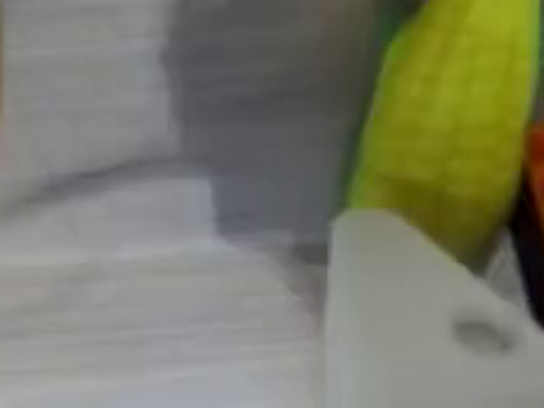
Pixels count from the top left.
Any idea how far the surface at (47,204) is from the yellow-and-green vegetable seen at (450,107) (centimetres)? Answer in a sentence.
They're about 9.2 centimeters apart.
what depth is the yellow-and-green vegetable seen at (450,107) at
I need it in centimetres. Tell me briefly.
About 17.1 centimeters from the camera.
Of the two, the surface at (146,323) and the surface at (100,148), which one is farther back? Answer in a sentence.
The surface at (146,323), it's more distant.
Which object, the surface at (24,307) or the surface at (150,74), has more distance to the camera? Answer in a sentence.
The surface at (24,307) sits farther back.
